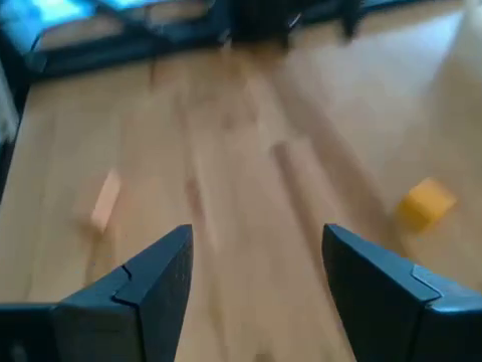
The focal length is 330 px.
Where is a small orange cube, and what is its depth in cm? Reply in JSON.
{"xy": [428, 201], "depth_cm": 28.9}
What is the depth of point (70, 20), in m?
0.595
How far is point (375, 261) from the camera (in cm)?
7.7
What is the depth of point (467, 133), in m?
0.371
